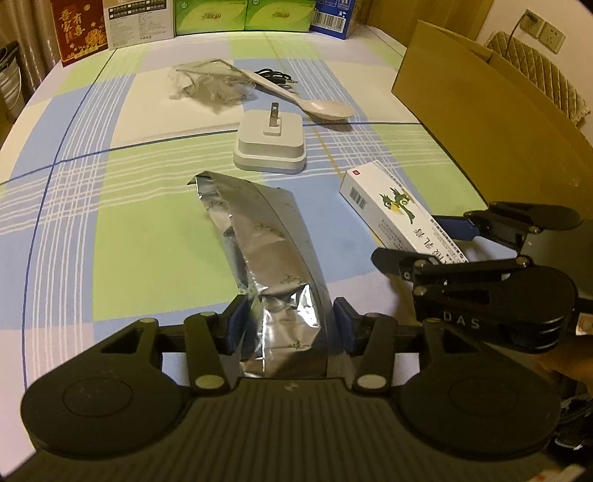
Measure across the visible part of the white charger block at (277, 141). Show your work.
Actual span ≈ 5.8 cm
Edges: (236, 138), (305, 144)
Apparent span = √((305 − 236)² + (144 − 138)²) = 69 px
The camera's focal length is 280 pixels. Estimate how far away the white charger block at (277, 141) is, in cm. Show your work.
Depth = focal length × actual span ÷ apparent span = 280 × 5.8 ÷ 69 = 23.5 cm
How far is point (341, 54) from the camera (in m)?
0.41
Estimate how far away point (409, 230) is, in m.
0.19
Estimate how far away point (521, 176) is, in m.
0.21
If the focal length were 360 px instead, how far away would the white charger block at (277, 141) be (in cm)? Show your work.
Depth = focal length × actual span ÷ apparent span = 360 × 5.8 ÷ 69 = 30.3 cm
